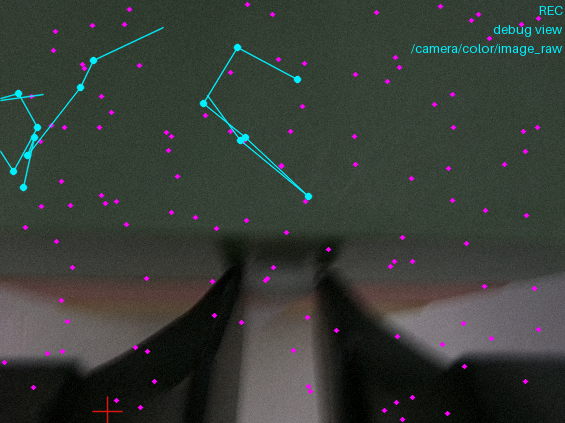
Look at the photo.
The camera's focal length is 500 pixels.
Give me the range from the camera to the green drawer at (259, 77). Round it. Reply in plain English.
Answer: The estimated depth of the green drawer at (259, 77) from the camera is 12 cm.
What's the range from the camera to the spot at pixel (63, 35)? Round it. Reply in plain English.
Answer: The distance from the camera to the spot at pixel (63, 35) is 12 cm.
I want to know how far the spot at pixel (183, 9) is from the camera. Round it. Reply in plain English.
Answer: The spot at pixel (183, 9) appears at a camera distance of 12 cm.
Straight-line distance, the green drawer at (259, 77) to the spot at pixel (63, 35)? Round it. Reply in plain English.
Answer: In the real scene, the green drawer at (259, 77) and the spot at pixel (63, 35) are separated by 5 cm, point to point.
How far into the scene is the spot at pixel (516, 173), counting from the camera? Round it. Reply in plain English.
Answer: In camera coordinates, the spot at pixel (516, 173) has a depth of 12 cm.
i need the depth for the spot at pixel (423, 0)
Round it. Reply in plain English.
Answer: The camera sees the spot at pixel (423, 0) at a depth of 13 cm.
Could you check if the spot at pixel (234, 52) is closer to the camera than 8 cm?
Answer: no
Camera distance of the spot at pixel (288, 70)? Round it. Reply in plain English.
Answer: Seen from the camera, the spot at pixel (288, 70) lies at a depth of 12 cm.
